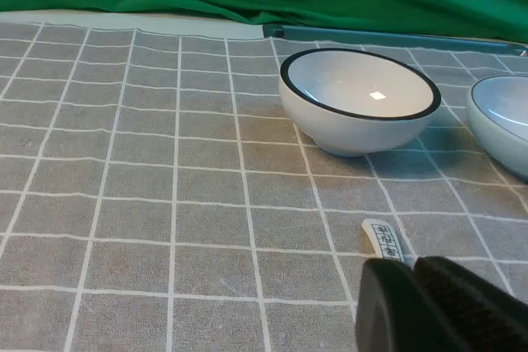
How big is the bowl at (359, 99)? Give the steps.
Real span: about 10.7 cm
Edges: (282, 102), (439, 102)
Span in pixels = 439 - 282 = 157 px
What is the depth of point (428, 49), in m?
0.59
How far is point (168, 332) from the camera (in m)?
0.28
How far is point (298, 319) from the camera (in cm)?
28.6
